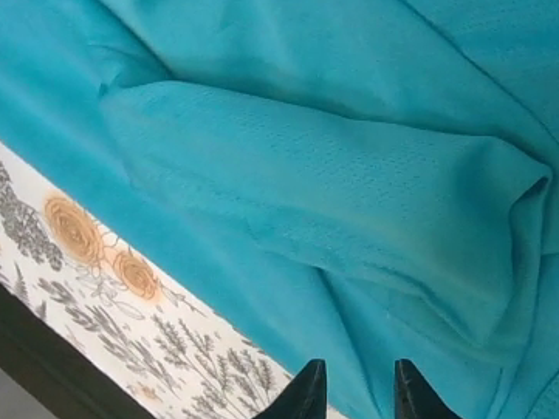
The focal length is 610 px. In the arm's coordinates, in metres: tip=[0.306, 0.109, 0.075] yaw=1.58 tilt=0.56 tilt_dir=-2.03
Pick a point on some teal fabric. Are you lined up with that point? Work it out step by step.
Teal fabric: pixel (507, 155)
Where the gripper would land: (432, 284)
Gap right in the picture ≈ 0.014 m
Gap up in the picture ≈ 0.040 m
Picture right, in the arm's axes = (cos(yaw), sin(yaw)) = (cos(1.58), sin(1.58)) = (-0.009, 1.000)
Picture up, in the arm's axes = (-sin(yaw), cos(yaw)) = (-1.000, -0.009)
Move = gap right × picture right + gap up × picture up = 0.014 × (-0.009, 1.000) + 0.040 × (-1.000, -0.009) = (-0.040, 0.014) m
New position = tip + move = (0.306, 0.109) + (-0.040, 0.014) = (0.266, 0.123) m
Length of the move = √((-0.040)² + 0.014²) = 0.042 m
Lined up (within 0.02 m)? 0.042 ≥ 0.02, so no
